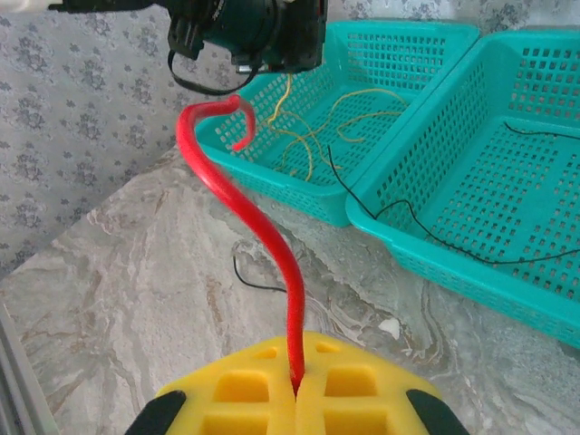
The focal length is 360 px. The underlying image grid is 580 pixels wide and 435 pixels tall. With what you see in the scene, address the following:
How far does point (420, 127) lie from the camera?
1.206 ft

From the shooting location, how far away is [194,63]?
0.71 m

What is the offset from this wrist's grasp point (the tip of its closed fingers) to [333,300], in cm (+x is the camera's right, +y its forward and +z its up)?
(4.5, 28.5, -5.3)

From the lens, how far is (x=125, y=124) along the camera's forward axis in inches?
25.97

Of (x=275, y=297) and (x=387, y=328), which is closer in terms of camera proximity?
(x=387, y=328)

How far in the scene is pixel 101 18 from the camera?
56.8 cm

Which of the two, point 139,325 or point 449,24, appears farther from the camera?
point 449,24

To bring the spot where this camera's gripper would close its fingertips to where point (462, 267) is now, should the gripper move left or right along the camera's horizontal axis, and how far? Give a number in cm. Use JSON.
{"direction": "right", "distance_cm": 12.1}

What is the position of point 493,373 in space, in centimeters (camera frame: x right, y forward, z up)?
(17.0, 29.4, -13.1)

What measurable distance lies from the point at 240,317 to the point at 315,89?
1.341ft

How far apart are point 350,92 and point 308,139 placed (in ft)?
0.44

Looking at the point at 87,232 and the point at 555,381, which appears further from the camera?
the point at 87,232

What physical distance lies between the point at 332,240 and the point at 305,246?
33 mm

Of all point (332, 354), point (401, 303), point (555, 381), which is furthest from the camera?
point (401, 303)

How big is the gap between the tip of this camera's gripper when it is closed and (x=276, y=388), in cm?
2.9

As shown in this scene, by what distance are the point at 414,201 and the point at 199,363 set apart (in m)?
0.29

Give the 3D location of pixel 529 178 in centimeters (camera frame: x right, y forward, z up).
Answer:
(27.6, 40.6, 4.5)

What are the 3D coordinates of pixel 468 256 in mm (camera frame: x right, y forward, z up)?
(185, 366, -41)

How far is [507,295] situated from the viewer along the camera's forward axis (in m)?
0.23

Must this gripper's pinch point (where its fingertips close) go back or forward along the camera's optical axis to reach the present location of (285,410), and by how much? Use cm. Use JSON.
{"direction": "back", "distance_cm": 3.5}

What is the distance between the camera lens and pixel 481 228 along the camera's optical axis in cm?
38.1

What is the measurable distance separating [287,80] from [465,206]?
0.33 m

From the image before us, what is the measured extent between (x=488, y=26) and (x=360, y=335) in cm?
45.0

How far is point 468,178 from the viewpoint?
0.43 meters

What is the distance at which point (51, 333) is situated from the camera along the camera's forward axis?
1.491 ft

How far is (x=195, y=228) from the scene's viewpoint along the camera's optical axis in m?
0.51

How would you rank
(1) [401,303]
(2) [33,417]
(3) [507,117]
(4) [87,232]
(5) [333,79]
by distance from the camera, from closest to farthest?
1. (1) [401,303]
2. (2) [33,417]
3. (3) [507,117]
4. (4) [87,232]
5. (5) [333,79]
